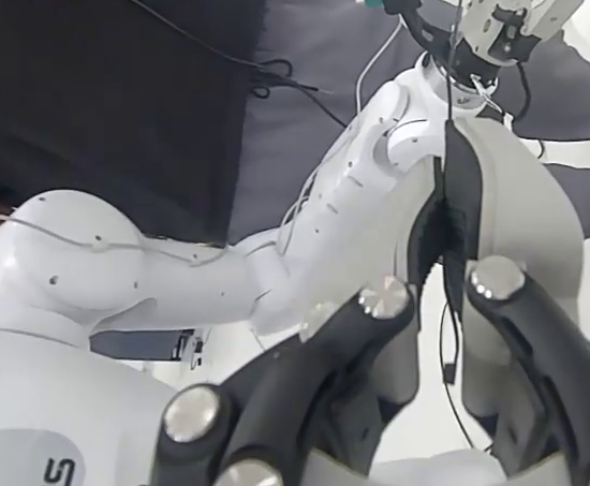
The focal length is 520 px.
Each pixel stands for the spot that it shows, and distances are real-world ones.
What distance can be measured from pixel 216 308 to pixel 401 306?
0.556 meters

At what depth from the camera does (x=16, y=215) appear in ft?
1.577

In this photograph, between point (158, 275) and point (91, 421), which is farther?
point (158, 275)

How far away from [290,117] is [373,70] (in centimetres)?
13.3

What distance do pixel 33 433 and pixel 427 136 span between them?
0.376m

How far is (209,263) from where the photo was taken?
2.051 feet

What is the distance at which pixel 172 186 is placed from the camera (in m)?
0.675

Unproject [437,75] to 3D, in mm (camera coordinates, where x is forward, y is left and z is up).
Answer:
(464, -136, 158)

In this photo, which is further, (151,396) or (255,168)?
(255,168)

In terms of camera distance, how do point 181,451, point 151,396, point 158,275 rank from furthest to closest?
point 158,275
point 151,396
point 181,451

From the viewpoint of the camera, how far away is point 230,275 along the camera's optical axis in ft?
2.075

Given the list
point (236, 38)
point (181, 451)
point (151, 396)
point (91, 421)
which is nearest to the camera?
point (181, 451)

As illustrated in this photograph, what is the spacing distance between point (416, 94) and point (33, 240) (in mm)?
356

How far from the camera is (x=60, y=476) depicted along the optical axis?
0.965 feet

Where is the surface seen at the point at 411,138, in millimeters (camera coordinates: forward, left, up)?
(497, -118, 102)

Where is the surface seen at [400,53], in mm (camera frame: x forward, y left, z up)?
(679, -147, 262)

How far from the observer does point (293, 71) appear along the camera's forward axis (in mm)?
689

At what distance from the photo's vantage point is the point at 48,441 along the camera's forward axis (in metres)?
0.305

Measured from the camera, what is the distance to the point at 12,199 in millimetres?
667

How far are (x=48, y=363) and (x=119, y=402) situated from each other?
0.162 ft

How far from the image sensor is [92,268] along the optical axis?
474mm

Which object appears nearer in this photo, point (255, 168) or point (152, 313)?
point (152, 313)

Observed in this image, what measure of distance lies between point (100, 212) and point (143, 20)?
28.5cm
